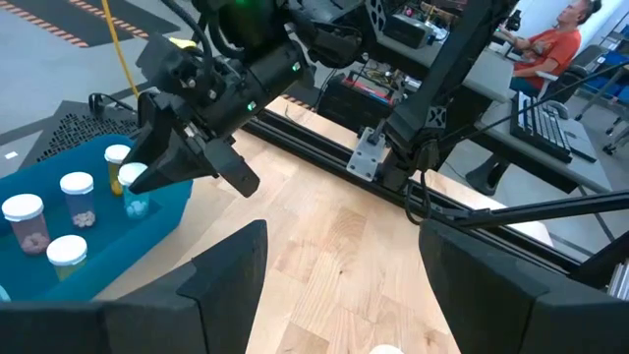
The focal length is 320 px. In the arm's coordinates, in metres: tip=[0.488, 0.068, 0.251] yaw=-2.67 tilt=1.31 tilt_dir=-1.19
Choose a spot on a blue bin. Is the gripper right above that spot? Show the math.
Blue bin: pixel (121, 239)
Spot straight below the gripper: below the image
Error right in the image: about -0.134 m
Error up in the image: about 0.118 m
Image right, in the arm's axes = (cos(yaw), sin(yaw)) = (cos(-2.67), sin(-2.67)) = (-0.891, -0.454)
Image up, in the arm's axes = (-sin(yaw), cos(yaw)) = (0.454, -0.891)
Move = error right * image right + error up * image up = -0.134 * (-0.891, -0.454) + 0.118 * (0.454, -0.891) = (0.173, -0.044) m
New position = tip + move = (0.488, 0.068) + (0.173, -0.044) = (0.661, 0.024) m
Distance to move = sqrt(0.173^2 + (-0.044)^2) = 0.179 m
Lined up (within 0.02 m)? 0.179 >= 0.02, so no
